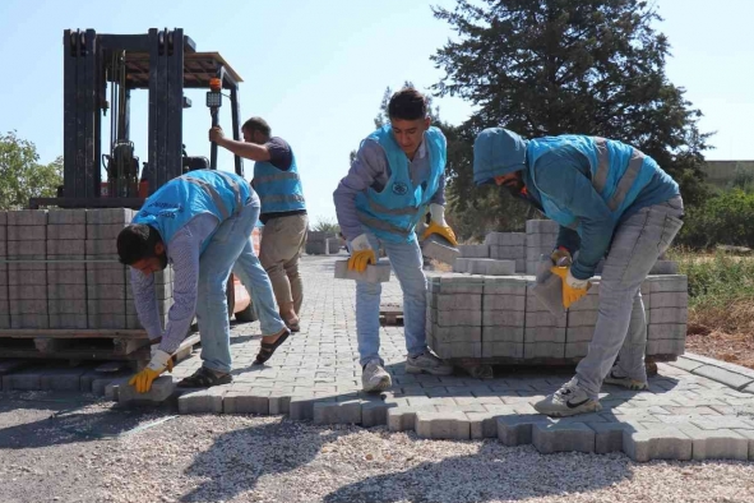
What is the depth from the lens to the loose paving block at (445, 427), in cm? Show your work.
Edge pixels: (414, 425), (470, 425)
Real size across the view ≈ 29.6 cm
Apparent size = 470 − 414 = 56 px
Focal length ≈ 750 px
Depth = focal length × real size ÷ apparent size = 750 × 29.6 ÷ 56 = 396.4 cm
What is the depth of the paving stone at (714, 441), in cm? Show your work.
Edge pixels: (680, 428), (747, 458)
Real size across the view ≈ 36.0 cm
Apparent size = √((747 − 680)² + (458 − 428)²) = 73 px
Depth = focal length × real size ÷ apparent size = 750 × 36.0 ÷ 73 = 369.9 cm
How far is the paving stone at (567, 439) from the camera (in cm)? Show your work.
Edge pixels: (531, 436), (594, 436)
Real size across the view ≈ 31.8 cm
Apparent size = 594 − 531 = 63 px
Depth = focal length × real size ÷ apparent size = 750 × 31.8 ÷ 63 = 378.6 cm
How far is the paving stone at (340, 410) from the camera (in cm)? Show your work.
Edge pixels: (312, 412), (361, 412)
Real size across the view ≈ 27.9 cm
Apparent size = 361 − 312 = 49 px
Depth = focal length × real size ÷ apparent size = 750 × 27.9 ÷ 49 = 427.0 cm
